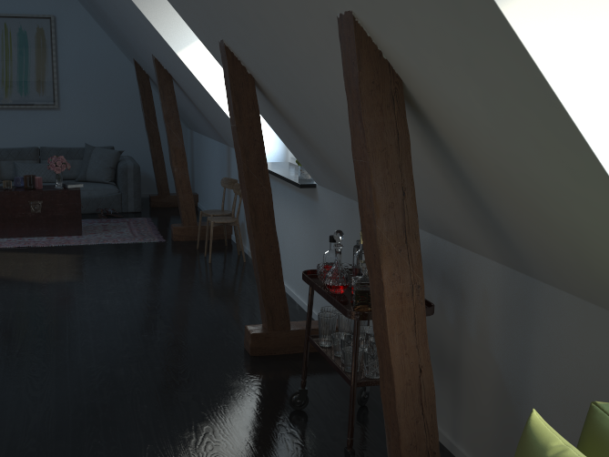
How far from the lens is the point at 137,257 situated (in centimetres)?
750

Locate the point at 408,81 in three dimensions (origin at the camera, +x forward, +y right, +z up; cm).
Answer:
(258, 32, 46)

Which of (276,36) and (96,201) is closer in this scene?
(276,36)

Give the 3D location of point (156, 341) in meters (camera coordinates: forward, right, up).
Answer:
(5.11, -0.95, -0.73)

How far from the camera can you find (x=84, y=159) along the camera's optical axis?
1010 cm

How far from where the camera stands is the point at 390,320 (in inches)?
109

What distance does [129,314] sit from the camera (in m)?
5.68

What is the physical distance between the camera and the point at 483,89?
216 cm

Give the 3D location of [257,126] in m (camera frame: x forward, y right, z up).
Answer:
(4.65, -0.27, 0.59)

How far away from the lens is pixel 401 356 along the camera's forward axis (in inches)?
110

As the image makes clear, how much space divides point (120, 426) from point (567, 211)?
246 centimetres

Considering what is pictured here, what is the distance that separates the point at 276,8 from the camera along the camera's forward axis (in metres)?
3.19

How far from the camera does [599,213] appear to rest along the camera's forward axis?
2138 millimetres

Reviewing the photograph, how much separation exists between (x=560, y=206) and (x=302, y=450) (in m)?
1.87

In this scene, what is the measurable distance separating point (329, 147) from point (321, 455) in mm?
1606

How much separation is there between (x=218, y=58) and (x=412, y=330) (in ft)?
9.38

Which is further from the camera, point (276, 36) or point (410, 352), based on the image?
point (276, 36)

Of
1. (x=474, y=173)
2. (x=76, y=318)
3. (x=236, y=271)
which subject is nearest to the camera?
(x=474, y=173)

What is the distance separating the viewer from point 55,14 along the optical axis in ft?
34.3

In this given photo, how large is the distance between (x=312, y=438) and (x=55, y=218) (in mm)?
5367

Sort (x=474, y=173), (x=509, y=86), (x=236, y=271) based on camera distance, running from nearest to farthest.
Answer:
(x=509, y=86) → (x=474, y=173) → (x=236, y=271)

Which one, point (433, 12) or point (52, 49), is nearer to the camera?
point (433, 12)

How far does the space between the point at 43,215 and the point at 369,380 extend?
5759mm
